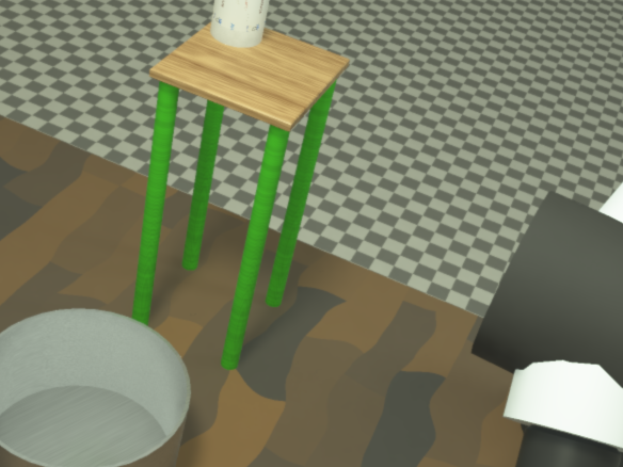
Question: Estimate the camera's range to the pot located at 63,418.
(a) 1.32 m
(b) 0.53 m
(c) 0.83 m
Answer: (c)

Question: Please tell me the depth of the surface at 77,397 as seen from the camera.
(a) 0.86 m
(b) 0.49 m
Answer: (a)

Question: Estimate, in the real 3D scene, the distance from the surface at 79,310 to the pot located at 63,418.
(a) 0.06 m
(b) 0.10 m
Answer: (b)

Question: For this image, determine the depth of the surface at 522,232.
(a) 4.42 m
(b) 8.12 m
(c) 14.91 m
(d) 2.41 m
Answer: (d)

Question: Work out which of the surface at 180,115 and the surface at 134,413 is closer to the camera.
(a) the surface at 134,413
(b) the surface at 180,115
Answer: (a)

